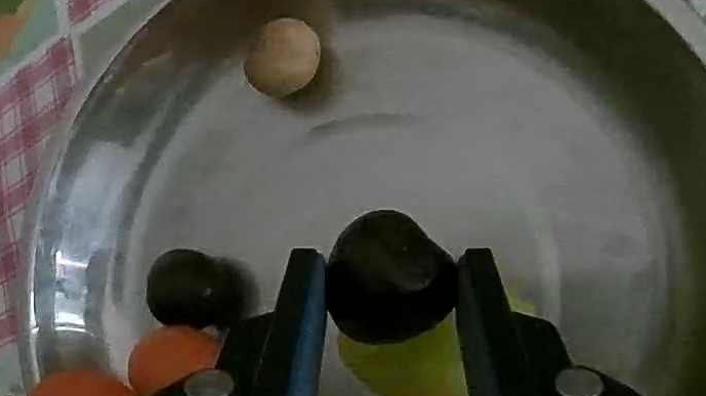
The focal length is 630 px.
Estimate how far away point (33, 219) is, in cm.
18.9
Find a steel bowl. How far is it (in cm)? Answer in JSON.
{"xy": [520, 89], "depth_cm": 18.1}
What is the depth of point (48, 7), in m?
0.27
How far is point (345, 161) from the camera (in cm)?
19.6
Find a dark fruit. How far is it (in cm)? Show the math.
Location: (388, 288)
Edge pixels: (339, 238), (429, 327)
Span in the image = √((429 − 339)² + (327 − 238)²) = 127 px
Actual span ≈ 2.5 cm
Depth = focal length × actual span / span in the image = 630 × 2.5 / 127 = 12.4 cm
